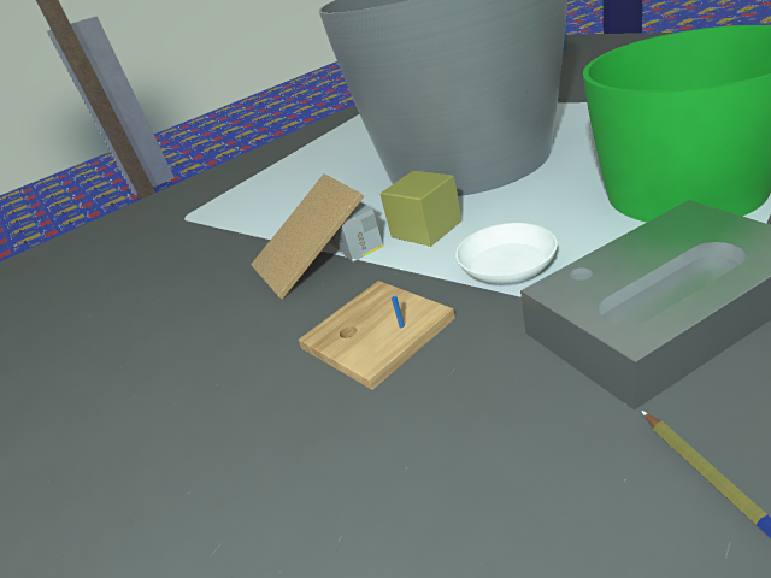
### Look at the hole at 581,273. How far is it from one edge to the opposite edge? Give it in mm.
14

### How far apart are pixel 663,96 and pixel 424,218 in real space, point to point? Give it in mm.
196

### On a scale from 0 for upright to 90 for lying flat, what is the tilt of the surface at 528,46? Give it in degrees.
8

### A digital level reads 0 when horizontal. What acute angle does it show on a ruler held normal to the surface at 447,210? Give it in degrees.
0

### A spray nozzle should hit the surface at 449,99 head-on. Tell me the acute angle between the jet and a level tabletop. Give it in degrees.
9

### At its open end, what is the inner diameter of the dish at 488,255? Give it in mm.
74

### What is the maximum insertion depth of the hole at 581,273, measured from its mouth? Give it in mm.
4

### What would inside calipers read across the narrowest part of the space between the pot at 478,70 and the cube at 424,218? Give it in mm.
27

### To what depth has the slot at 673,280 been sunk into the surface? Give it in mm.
10

